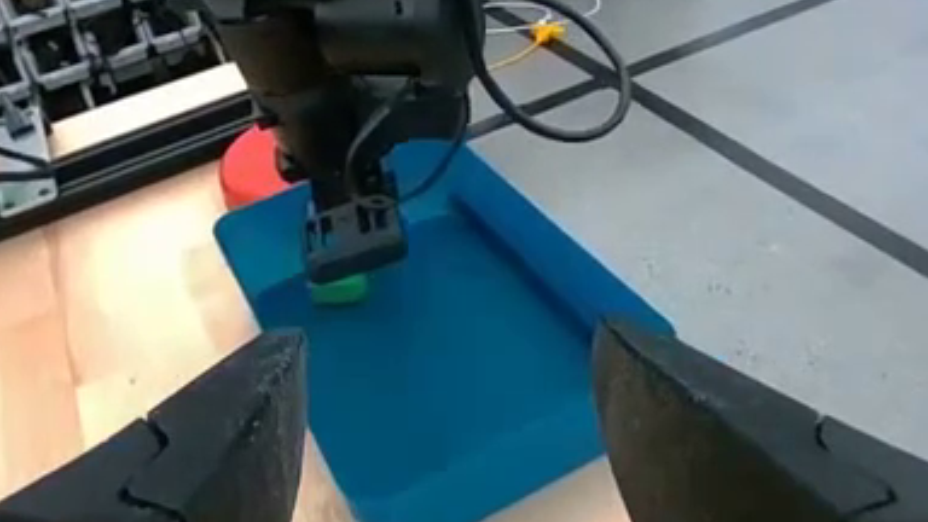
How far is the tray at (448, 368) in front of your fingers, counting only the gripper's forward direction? around 32.5 cm
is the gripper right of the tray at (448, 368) no
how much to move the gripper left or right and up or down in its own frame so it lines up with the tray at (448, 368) right 3.6 cm, down 20.5 cm
